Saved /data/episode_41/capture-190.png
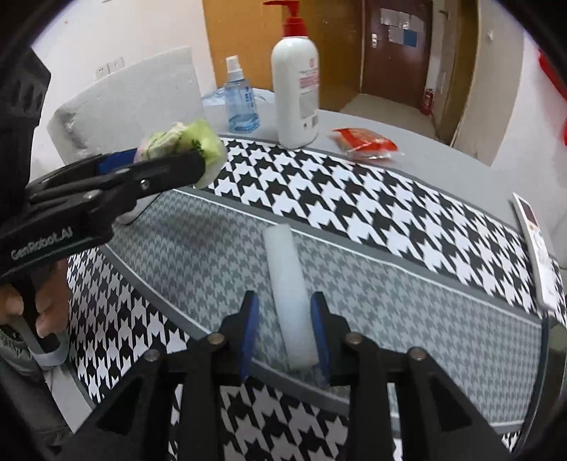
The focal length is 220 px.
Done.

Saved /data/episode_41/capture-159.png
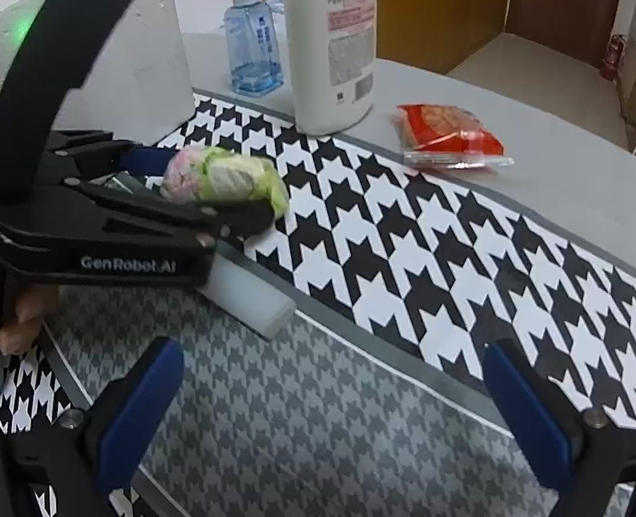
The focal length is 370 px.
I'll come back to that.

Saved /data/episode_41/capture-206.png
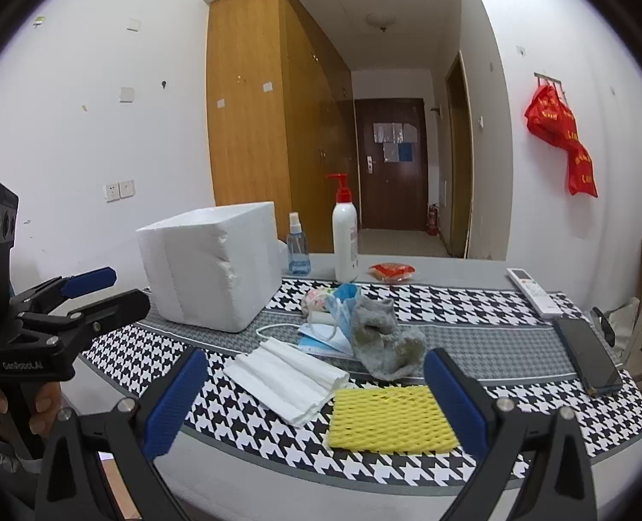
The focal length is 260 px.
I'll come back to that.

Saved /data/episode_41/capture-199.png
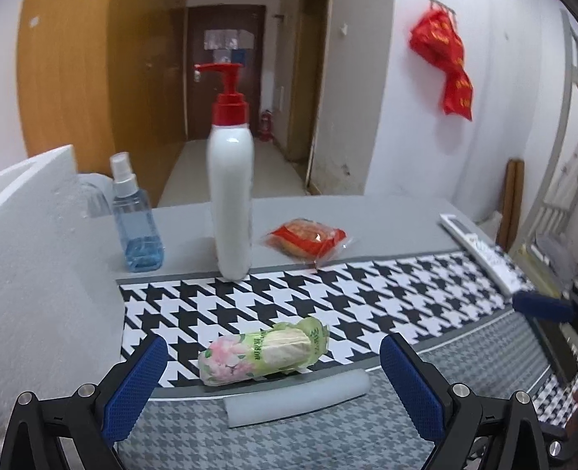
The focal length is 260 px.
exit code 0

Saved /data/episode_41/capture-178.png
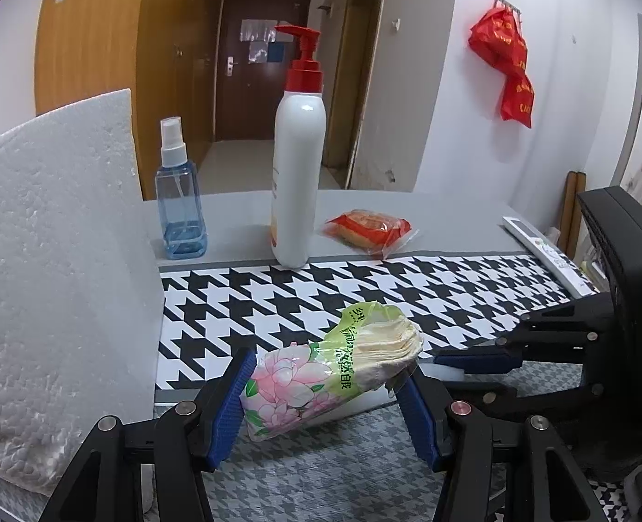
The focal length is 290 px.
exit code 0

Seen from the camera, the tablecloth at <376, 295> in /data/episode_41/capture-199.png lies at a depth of 25.3 cm.
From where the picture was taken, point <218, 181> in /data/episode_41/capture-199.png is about 19.2 cm away.
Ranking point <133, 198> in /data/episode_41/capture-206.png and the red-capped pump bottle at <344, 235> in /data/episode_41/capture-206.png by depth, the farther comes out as point <133, 198> in /data/episode_41/capture-206.png.
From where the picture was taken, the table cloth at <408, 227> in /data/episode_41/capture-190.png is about 17.4 cm away.
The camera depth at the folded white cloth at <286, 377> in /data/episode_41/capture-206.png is 25.1 cm.
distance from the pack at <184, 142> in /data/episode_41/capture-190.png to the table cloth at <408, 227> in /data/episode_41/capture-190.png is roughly 18.6 cm
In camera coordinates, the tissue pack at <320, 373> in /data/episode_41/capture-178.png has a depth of 9.0 cm.
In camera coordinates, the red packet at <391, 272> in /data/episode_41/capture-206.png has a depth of 46.6 cm.
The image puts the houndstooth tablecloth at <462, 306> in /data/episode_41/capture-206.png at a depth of 37.0 cm.
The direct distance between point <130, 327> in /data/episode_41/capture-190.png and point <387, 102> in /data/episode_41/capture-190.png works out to 365.7 cm.
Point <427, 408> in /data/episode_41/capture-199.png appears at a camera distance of 6.0 cm.
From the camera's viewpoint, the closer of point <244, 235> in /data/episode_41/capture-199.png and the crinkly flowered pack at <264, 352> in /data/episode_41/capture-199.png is the crinkly flowered pack at <264, 352> in /data/episode_41/capture-199.png.
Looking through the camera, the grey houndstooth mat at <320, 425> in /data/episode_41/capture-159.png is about 13.6 cm away.
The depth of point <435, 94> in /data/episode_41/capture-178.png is 103.0 cm.
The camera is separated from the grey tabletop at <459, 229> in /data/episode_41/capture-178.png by 35.8 cm.
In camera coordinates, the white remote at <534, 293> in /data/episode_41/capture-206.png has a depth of 33.7 cm.
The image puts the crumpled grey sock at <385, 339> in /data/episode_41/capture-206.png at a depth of 27.8 cm.
